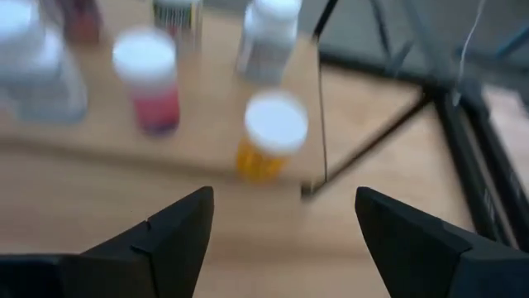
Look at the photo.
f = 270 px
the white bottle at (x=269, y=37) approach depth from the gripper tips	161 mm
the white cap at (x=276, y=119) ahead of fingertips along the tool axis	86 mm
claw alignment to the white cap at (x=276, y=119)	left: 2 mm / up: 10 mm
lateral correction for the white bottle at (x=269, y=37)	left: 6 mm
